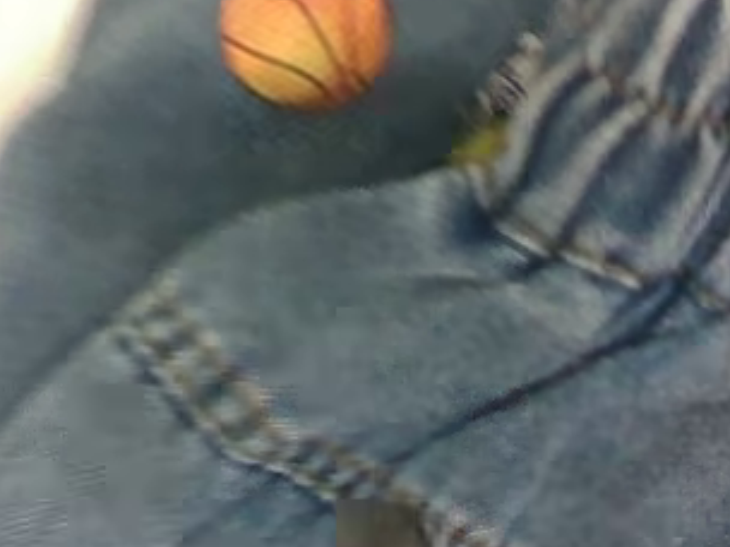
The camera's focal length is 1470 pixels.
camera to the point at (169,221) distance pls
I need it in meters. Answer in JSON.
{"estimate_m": 0.265}

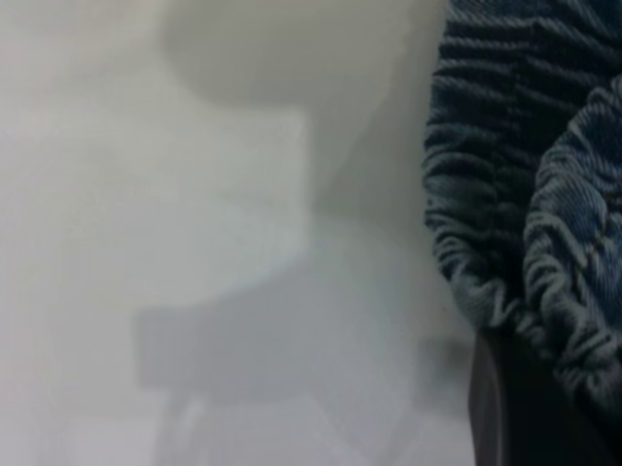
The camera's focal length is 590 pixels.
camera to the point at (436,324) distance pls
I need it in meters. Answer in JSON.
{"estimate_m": 0.163}

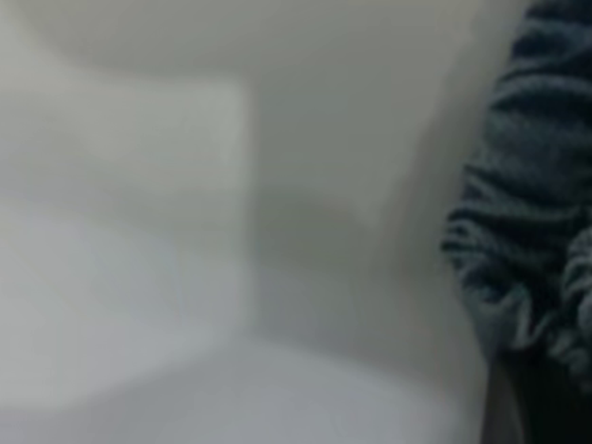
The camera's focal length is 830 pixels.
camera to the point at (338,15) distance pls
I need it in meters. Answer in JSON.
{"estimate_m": 0.124}

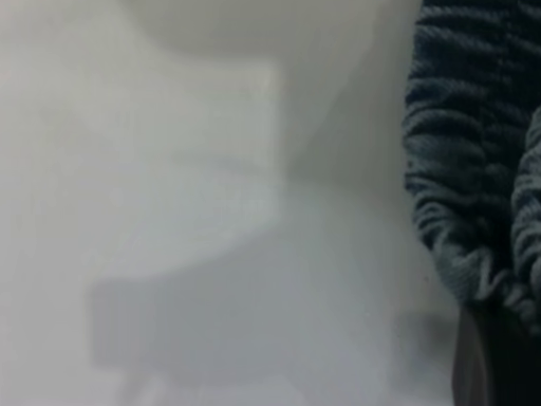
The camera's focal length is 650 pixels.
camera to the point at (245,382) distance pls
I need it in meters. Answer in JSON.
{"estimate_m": 0.165}

